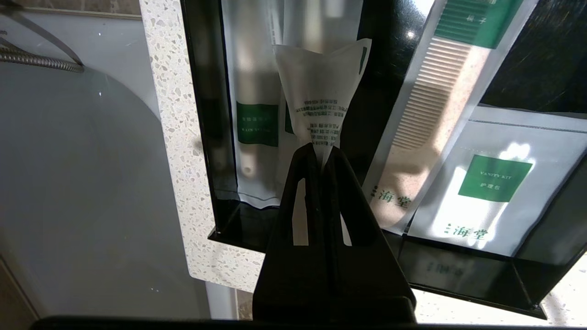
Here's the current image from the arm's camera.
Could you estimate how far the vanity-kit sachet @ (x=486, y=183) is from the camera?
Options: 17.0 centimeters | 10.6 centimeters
17.0 centimeters
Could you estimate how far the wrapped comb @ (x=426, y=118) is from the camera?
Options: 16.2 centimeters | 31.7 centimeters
16.2 centimeters
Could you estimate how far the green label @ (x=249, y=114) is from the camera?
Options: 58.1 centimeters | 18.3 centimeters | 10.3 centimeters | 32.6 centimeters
18.3 centimeters
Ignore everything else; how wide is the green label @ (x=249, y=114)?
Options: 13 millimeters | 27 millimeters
27 millimeters
